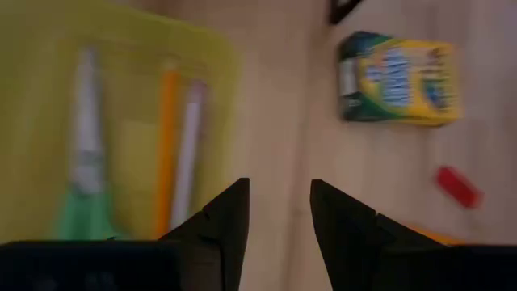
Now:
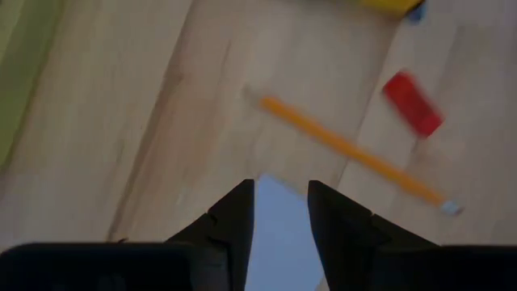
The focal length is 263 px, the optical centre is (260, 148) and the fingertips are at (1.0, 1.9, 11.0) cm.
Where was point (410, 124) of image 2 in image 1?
[457, 201]
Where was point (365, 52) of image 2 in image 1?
[417, 158]
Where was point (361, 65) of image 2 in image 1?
[416, 167]
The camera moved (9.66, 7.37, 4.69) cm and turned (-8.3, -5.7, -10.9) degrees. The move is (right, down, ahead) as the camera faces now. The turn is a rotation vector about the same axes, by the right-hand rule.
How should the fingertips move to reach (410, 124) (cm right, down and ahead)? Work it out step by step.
In image 1: (457, 201)
Lens distortion: small
Corrected for the turn = (457, 201) rotated by (8.3, 5.7, 10.9) degrees = (483, 206)
Disparity in y = 206 − 124 = 82 px
Pixels from centre = 206 − 148 = 58 px
Depth = (focal length × move down − pixels from centre × move ahead) / disparity = (263 × 7.37 − 58 × 4.69) / 82 = (1938.31 − 272.02) / 82 = 1666.29 / 82 = 20.3 cm
Right of the camera ≈ 11.7 cm
Down from the camera ≈ -1.9 cm
From the fingertips = (right, down, depth) − fingertips = (11.7, -1.9, 20.3) − (1.0, 1.9, 11.0) = (10.7, -3.8, 9.3) cm
Between the fingers? no
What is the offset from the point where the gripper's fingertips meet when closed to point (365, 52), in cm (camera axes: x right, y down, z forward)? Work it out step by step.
In image 1: (417, 158)
Lens distortion: small
Corrected for the turn = (417, 158) rotated by (8.3, 5.7, 10.9) degrees = (453, 154)
Disparity in y = 154 − 52 = 102 px
Pixels from centre = 154 − 148 = 6 px
Depth = (focal length × move down − pixels from centre × move ahead) / disparity = (263 × 7.37 − 6 × 4.69) / 102 = (1938.31 − 28.14) / 102 = 1910.17 / 102 = 18.7 cm
Right of the camera ≈ 7.6 cm
Down from the camera ≈ -6.9 cm
From the fingertips = (right, down, depth) − fingertips = (7.6, -6.9, 18.7) − (1.0, 1.9, 11.0) = (6.6, -8.8, 7.7) cm
Between the fingers? no
